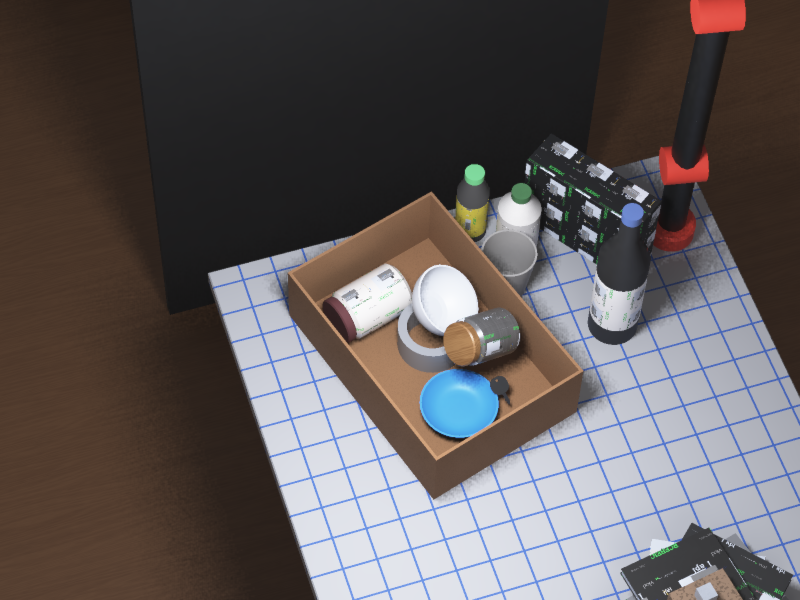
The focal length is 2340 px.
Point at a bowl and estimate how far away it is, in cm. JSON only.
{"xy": [458, 403], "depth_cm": 346.8}
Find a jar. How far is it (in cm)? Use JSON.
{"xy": [368, 302], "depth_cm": 347.4}
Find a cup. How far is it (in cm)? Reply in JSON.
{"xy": [512, 256], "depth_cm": 357.0}
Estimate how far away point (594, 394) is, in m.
3.489
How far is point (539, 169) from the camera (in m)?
3.524
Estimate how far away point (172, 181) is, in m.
3.968
